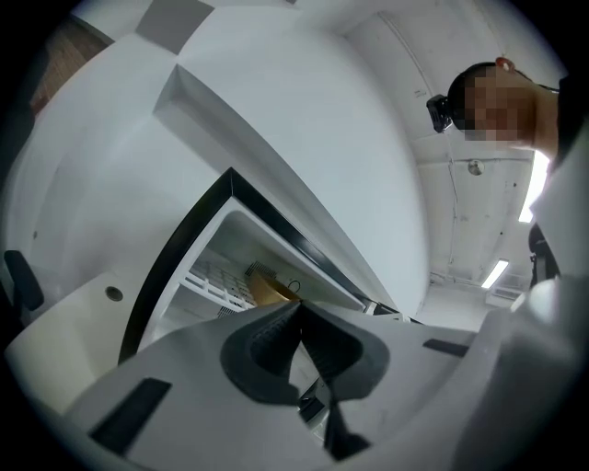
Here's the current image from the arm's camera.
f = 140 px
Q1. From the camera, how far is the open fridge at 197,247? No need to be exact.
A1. Around 121 mm

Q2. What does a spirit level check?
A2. Whether a surface is level or plumb

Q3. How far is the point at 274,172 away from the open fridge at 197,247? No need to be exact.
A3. Around 501 mm

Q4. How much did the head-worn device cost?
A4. I can't tell its price from the photo.

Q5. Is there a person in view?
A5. Yes, at the upper right.

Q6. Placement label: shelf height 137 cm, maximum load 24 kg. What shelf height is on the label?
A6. 137 cm

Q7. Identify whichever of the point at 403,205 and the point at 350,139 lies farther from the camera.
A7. The point at 403,205

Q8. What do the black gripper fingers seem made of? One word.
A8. Plastic

